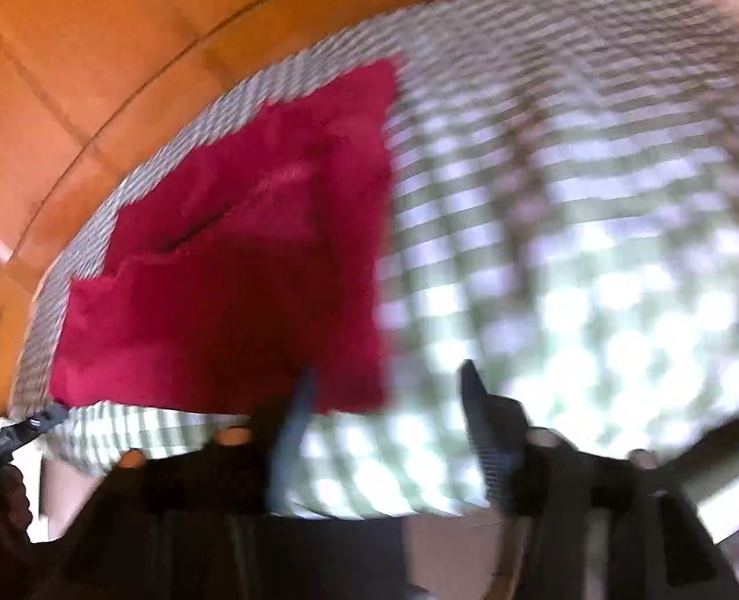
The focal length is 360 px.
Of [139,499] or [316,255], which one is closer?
[139,499]

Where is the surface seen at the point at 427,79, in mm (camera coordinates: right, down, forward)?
(53, -207, 288)

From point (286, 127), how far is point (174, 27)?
0.432m

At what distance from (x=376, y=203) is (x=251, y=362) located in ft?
0.423

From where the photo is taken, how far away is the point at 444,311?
6.88 inches

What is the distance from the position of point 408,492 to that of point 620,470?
12.9 cm

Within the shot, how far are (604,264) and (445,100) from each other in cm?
19.6

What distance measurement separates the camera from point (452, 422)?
0.520 feet

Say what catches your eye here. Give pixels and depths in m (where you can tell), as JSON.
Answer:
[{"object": "red garment", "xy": [245, 266]}, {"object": "checked cloth", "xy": [617, 218], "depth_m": 0.150}]

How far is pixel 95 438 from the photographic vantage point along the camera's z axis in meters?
0.291

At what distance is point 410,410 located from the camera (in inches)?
6.60

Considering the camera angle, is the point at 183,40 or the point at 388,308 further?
the point at 183,40

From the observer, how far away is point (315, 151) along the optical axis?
279mm

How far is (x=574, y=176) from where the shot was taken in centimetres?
16.3

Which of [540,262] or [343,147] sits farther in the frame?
[343,147]

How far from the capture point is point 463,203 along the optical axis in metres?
0.198

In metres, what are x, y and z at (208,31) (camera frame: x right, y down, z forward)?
(-0.293, -0.469, 0.452)

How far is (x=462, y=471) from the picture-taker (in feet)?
0.513
